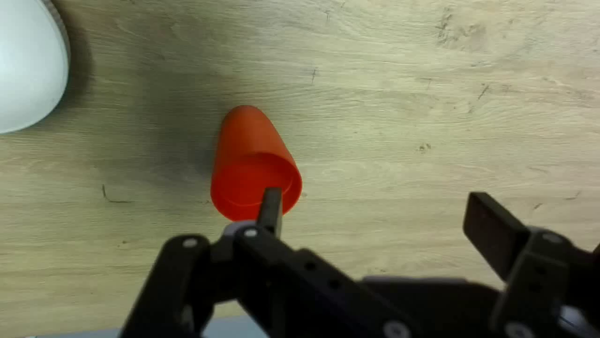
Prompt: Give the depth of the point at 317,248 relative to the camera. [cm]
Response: 55.7 centimetres

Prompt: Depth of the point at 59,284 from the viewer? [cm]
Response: 48.1 centimetres

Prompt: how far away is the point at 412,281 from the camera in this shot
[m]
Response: 0.097 metres

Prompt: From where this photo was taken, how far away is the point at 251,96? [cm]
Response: 39.5 centimetres

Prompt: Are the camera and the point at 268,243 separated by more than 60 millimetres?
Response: Yep

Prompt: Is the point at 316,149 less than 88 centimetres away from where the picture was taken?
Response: Yep

